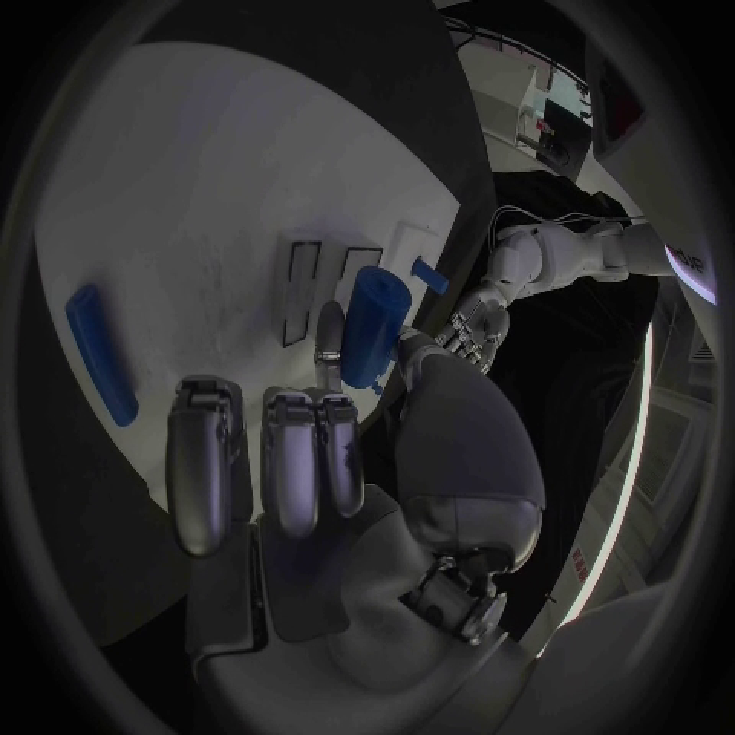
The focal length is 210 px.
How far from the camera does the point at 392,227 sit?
16.7 cm

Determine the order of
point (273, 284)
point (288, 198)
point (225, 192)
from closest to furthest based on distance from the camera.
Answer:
point (225, 192) → point (288, 198) → point (273, 284)

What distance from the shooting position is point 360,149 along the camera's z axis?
0.328ft

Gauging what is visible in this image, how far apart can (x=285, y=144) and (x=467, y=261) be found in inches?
21.62

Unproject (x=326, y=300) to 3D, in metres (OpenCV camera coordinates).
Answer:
(-0.024, -0.036, 0.135)

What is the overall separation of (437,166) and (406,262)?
0.093 meters

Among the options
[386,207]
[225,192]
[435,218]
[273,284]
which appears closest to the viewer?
[225,192]

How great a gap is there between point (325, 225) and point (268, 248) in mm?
39

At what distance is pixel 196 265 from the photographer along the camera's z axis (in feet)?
0.226

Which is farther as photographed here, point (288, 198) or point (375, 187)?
point (375, 187)

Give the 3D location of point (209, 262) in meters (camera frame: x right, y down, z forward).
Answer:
(-0.069, -0.038, 0.073)

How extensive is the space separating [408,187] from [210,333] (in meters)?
0.176

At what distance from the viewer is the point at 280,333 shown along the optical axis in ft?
0.413

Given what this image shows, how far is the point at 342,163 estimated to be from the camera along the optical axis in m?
0.097

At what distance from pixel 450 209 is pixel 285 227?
0.251 m

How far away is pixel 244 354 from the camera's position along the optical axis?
0.117 meters

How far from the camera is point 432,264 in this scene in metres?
0.284

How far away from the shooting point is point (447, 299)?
1.680 ft

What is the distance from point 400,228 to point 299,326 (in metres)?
0.122

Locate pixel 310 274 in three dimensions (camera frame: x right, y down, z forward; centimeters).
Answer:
(-3.1, -4.4, 11.4)

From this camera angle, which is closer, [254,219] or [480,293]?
[254,219]

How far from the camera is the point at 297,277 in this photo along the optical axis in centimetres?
10.9
